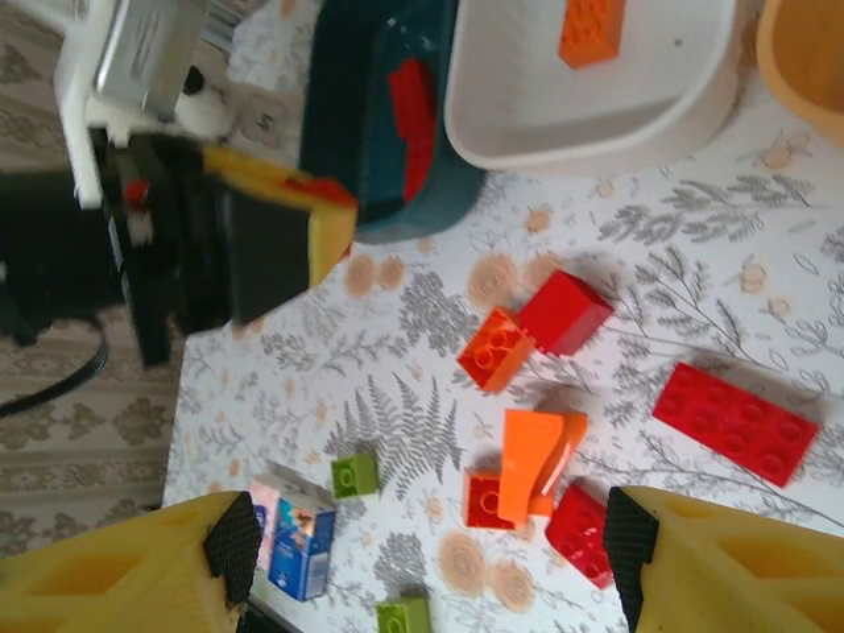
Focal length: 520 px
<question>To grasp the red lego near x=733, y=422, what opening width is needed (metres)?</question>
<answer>About 0.031 metres.</answer>
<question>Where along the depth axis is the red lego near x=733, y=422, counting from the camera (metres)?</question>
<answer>About 0.236 metres from the camera.</answer>
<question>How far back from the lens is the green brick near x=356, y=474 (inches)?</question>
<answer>15.8 inches.</answer>
